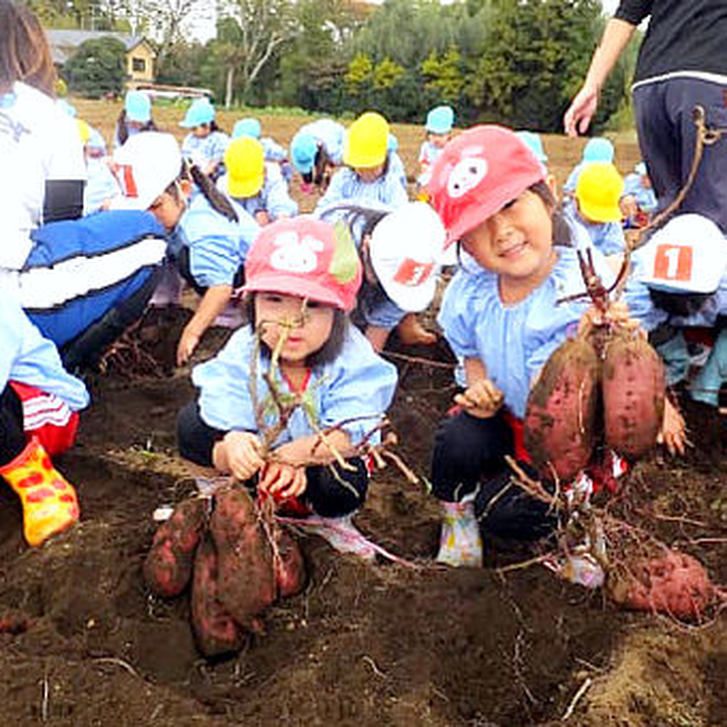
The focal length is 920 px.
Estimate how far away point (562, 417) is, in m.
1.837
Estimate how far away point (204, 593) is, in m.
1.829
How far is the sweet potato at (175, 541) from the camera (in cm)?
189.1
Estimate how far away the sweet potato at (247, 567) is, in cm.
183.1
